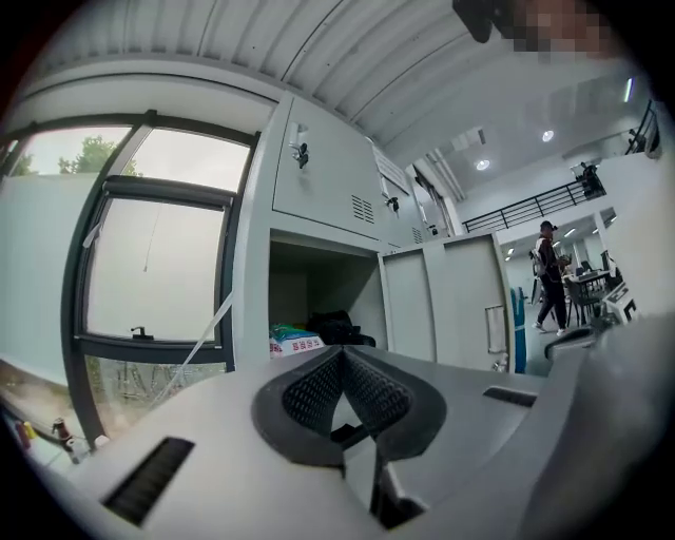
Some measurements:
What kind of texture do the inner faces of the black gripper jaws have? A mesh-like grid
Looking at this photo, is the spot located at (295, 340) farther from the camera than the spot located at (335, 326)? Yes or no? no
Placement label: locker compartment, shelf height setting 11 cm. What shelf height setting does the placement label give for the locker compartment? The label gives a shelf height setting of 11 cm.
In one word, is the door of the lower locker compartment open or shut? Open
Tell me how far into the scene the spot at pixel (283, 233) sits, measured from the camera. I need it in cm. 22.5cm
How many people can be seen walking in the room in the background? One
